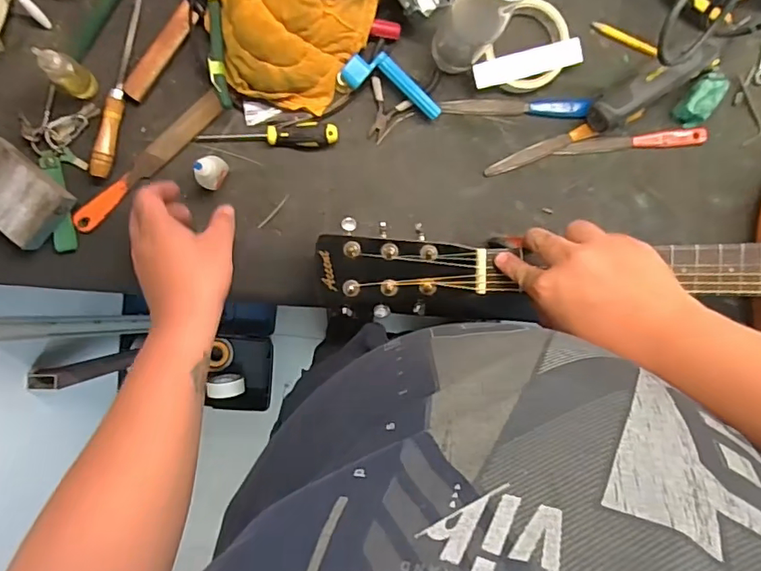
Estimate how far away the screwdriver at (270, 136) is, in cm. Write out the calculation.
Opposite edges: (198, 136), (339, 136)
True size parallel to the image plane ≈ 15.1 cm
Size in the image = 339 - 198 = 141 px
Focal length ≈ 520 px
Distance from the camera = focal length · true size / size in the image = 520 · 15.1 / 141 = 55.7 cm
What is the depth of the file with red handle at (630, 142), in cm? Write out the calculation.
Opposite edges: (557, 150), (708, 136)
True size parallel to the image plane ≈ 17.2 cm
Size in the image = √((708 - 557)² + (150 - 136)²) = 152 px
Distance from the camera = focal length · true size / size in the image = 520 · 17.2 / 152 = 58.8 cm
